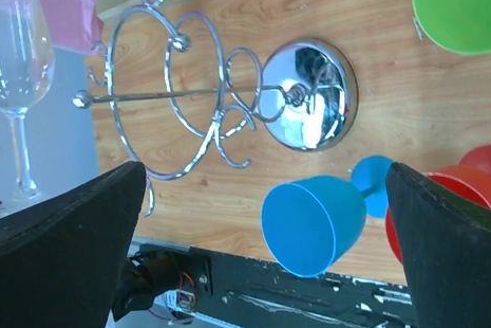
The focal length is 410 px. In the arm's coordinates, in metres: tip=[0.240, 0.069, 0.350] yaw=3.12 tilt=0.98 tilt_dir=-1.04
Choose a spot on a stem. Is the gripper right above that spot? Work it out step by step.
Stem: pixel (25, 184)
Where the gripper would land: (479, 116)
Gap right in the image: about -0.275 m
Gap up in the image: about -0.052 m
Image right, in the arm's axes = (cos(yaw), sin(yaw)) = (cos(3.12), sin(3.12)) = (-1.000, 0.022)
Image up, in the arm's axes = (-sin(yaw), cos(yaw)) = (-0.022, -1.000)
Move = gap right * image right + gap up * image up = -0.275 * (-1.000, 0.022) + (-0.052) * (-0.022, -1.000) = (0.276, 0.046) m
Target = tip + move = (0.240, 0.069) + (0.276, 0.046) = (0.516, 0.115) m
Distance to move = sqrt(0.276^2 + 0.046^2) = 0.280 m
Lined up (within 0.02 m)? 0.280 >= 0.02, so no
